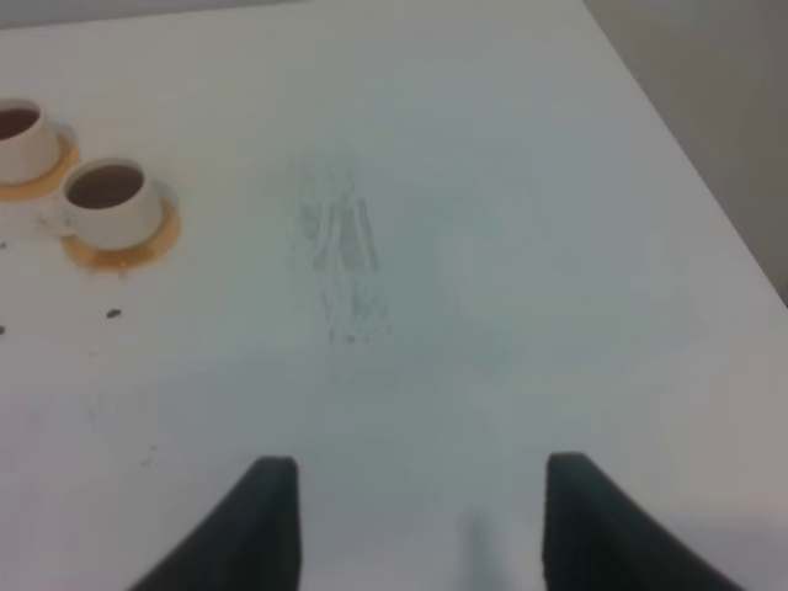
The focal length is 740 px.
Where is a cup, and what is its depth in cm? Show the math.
Location: (28, 136)
Opposite edges: (30, 100), (30, 180)
Span in the image = 180 - 100 = 80 px
Physical span ≈ 5.7 cm
Distance from the camera = focal length * physical span / span in the image = 740 * 5.7 / 80 = 52.7 cm
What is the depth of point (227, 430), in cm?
40.3
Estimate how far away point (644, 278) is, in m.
0.472
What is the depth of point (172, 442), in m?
0.398
